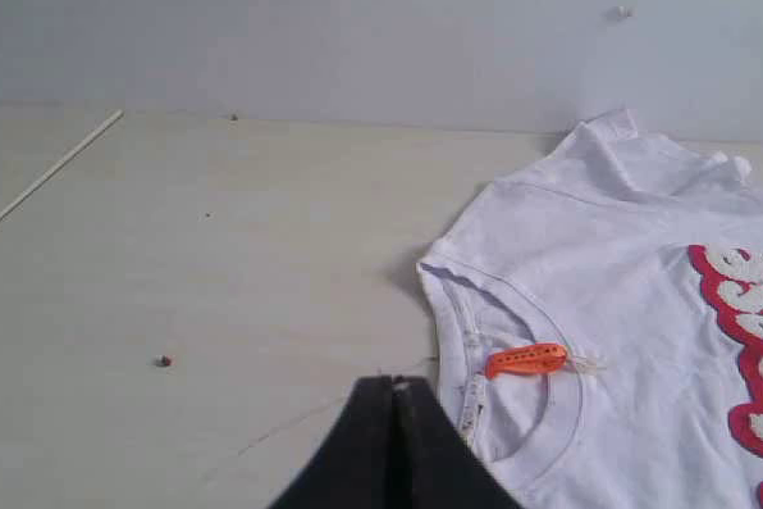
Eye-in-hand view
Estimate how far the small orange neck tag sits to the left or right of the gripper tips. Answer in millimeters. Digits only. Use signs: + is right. 79
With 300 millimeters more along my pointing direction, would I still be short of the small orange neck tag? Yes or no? No
